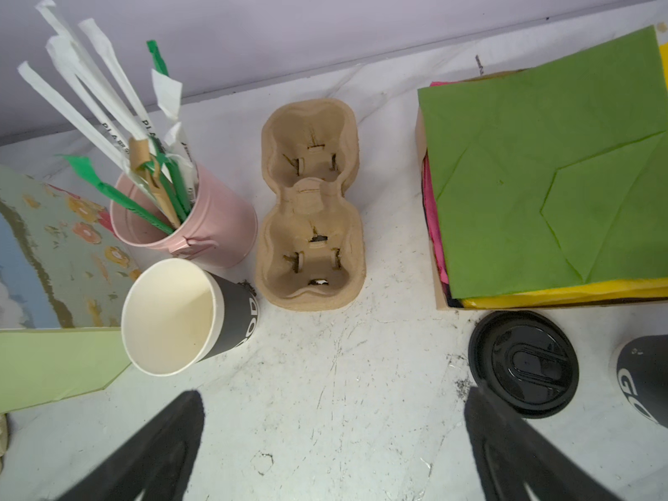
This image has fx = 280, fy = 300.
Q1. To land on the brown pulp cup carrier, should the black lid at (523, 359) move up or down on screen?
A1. up

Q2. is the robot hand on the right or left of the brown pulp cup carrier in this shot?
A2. right

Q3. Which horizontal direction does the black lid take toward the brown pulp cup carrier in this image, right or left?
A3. left

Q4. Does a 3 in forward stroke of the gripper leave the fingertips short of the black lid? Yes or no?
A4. Yes

